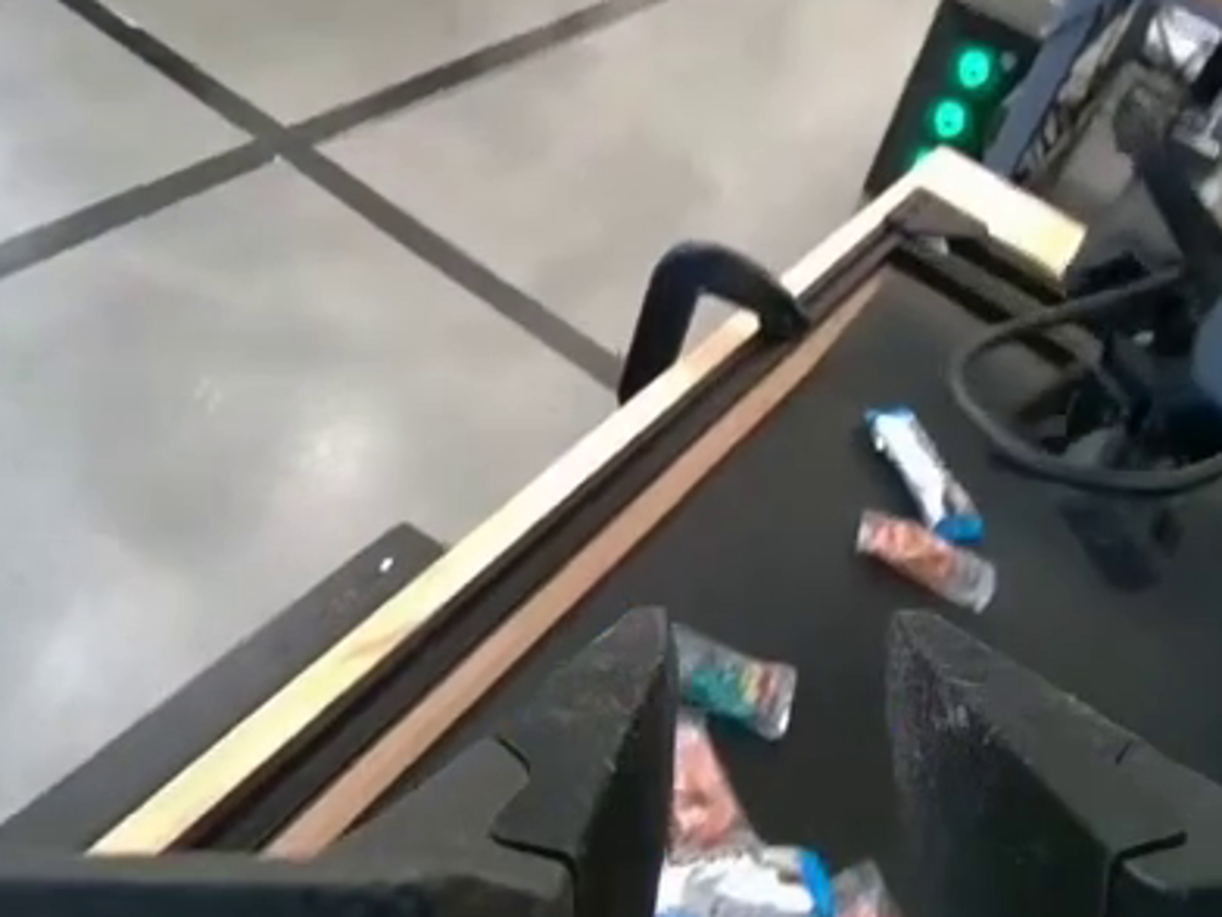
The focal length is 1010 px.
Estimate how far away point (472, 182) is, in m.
2.10
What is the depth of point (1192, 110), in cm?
236.6
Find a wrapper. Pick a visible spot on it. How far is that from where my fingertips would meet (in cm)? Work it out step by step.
Where the fingertips would meet: pixel (792, 662), depth ~ 11.0 cm
Wrapper: pixel (896, 541), depth ~ 53.6 cm
Ahead = object depth - fingertip depth = 53.6 - 11.0 = 42.6 cm
Right of the fingertips ~ 9.5 cm
Down from the fingertips ~ 1.0 cm
Distance = sqrt(ahead**2 + right**2 + down**2) = sqrt(42.6**2 + 9.5**2 + 1.0**2) = 43.7 cm
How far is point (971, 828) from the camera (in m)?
0.08
